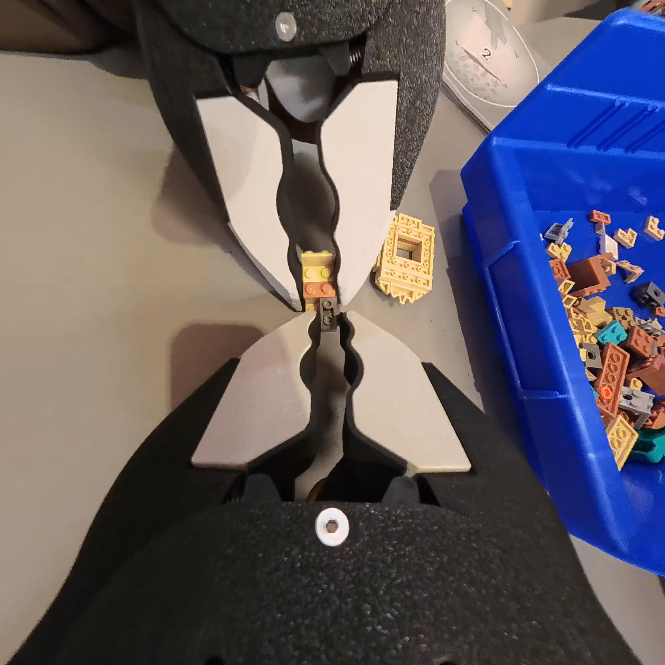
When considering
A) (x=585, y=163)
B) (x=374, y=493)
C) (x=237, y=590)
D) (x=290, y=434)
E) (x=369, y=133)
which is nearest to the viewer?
(x=237, y=590)

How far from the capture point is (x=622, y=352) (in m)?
0.188

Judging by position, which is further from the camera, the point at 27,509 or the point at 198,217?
the point at 198,217

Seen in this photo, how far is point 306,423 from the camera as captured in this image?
7.3 centimetres

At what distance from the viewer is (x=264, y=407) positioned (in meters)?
0.078

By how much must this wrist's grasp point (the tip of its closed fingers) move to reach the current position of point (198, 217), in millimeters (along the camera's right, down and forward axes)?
(-76, -57, 15)

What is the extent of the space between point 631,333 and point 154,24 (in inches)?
11.53

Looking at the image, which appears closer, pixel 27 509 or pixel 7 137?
pixel 27 509

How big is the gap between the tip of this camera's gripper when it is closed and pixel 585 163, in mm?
192

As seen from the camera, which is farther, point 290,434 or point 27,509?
point 27,509

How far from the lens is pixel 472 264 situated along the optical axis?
19.5 cm

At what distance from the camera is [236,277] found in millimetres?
156

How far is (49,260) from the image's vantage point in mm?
138

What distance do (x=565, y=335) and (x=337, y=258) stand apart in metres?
0.113

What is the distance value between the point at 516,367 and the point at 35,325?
0.237 meters

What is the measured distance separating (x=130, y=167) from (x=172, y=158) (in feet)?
0.075

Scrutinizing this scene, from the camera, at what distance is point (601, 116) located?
0.147 metres

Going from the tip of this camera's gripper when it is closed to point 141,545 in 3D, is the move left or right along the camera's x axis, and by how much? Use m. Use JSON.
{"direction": "left", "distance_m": 0.034}

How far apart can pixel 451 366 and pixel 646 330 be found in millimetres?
150

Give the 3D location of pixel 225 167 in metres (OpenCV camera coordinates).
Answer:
(-0.040, -0.063, 0.106)

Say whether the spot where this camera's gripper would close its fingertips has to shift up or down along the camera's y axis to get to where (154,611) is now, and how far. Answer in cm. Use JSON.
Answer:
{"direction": "down", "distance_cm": 4.9}

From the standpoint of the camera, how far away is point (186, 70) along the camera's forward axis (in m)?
0.090

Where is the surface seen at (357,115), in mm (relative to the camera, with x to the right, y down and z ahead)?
(9, -74, 95)

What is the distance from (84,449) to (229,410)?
0.099 metres

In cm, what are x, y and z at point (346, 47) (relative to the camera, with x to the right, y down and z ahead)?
(0.4, -8.7, 8.5)

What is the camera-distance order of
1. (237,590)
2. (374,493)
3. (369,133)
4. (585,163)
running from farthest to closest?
(585,163) > (374,493) > (369,133) > (237,590)

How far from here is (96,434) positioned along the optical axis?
125mm
